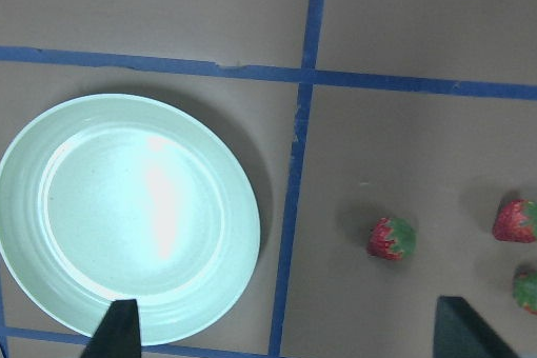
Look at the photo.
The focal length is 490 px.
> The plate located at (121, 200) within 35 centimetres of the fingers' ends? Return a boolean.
True
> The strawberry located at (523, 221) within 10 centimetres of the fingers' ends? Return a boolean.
False
